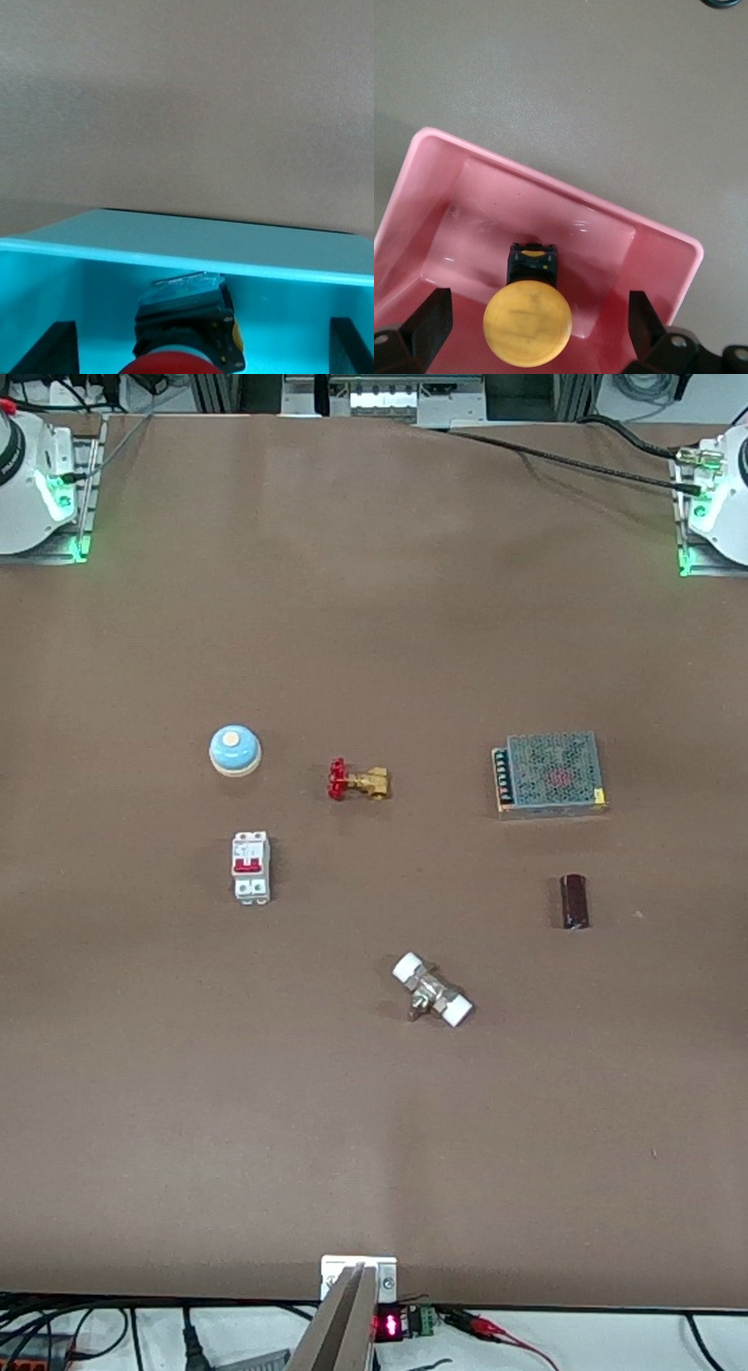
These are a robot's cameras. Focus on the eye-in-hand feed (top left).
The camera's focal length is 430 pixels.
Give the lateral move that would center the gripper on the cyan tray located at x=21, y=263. 5.8 centimeters left to line up with the cyan tray located at x=21, y=263.
